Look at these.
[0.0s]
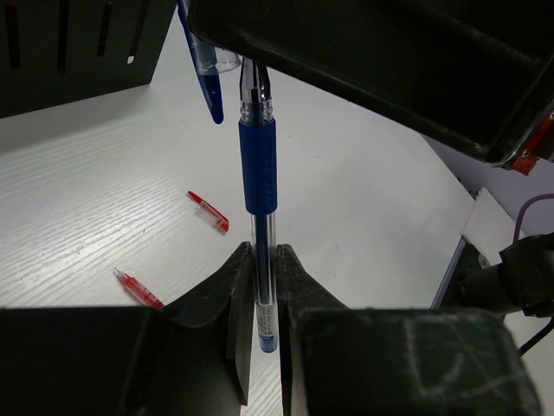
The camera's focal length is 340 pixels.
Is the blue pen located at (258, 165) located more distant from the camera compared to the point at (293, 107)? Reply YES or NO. NO
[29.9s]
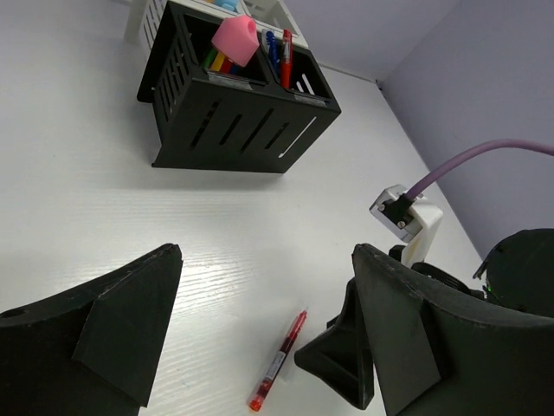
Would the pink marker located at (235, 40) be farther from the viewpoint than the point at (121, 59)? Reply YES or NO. NO
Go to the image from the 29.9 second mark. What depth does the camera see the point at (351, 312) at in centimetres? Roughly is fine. 25 centimetres
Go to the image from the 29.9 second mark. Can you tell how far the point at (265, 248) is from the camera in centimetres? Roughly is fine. 40 centimetres
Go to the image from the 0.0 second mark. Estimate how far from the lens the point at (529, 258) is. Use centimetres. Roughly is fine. 38 centimetres
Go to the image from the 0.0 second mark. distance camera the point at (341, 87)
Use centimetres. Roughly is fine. 8 centimetres
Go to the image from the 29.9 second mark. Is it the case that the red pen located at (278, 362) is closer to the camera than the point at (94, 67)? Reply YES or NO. YES
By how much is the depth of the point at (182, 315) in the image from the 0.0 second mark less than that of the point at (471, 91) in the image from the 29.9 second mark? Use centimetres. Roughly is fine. 67 centimetres
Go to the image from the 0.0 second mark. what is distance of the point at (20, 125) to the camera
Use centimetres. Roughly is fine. 26 centimetres
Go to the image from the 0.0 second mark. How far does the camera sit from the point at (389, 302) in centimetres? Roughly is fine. 39 centimetres
